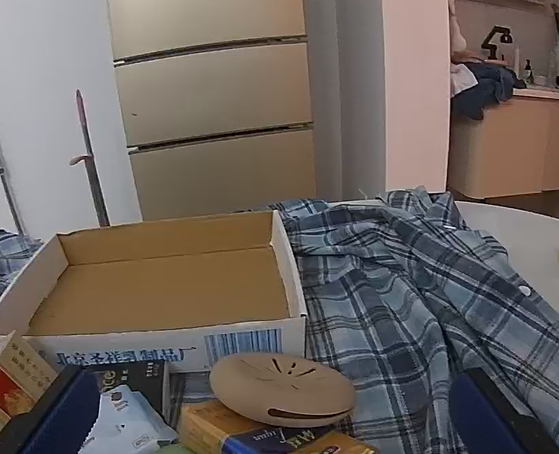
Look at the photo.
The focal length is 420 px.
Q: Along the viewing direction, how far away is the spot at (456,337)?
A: About 256 mm from the camera.
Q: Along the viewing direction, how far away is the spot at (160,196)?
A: About 1163 mm from the camera.
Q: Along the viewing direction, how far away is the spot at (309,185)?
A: About 1218 mm from the camera.
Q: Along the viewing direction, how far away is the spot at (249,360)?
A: About 229 mm from the camera.
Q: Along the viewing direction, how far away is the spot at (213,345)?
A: About 259 mm from the camera.
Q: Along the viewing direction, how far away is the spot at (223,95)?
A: About 1085 mm from the camera.
